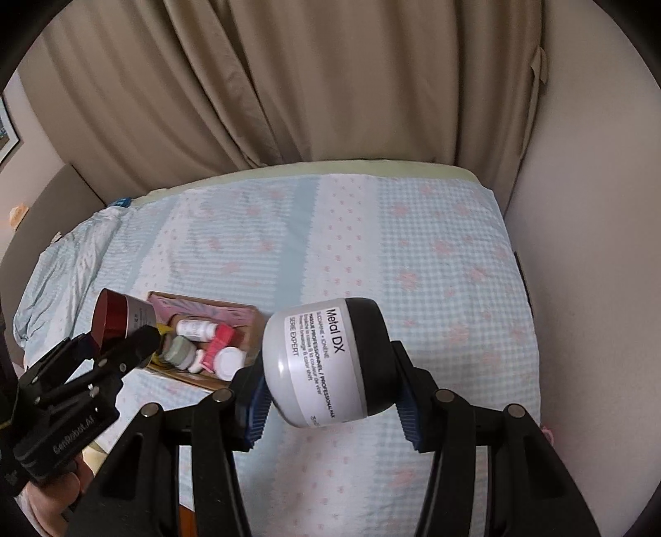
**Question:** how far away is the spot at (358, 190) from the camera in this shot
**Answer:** Maybe 67.0 cm.

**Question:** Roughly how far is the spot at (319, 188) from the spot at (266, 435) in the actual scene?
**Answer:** approx 63.8 cm

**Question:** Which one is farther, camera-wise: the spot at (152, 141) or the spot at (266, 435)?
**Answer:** The spot at (152, 141) lies farther out.

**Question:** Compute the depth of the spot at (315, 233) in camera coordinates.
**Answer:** The depth is 62.1 cm.

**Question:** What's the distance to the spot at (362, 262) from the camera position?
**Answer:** Estimated at 56.0 cm.

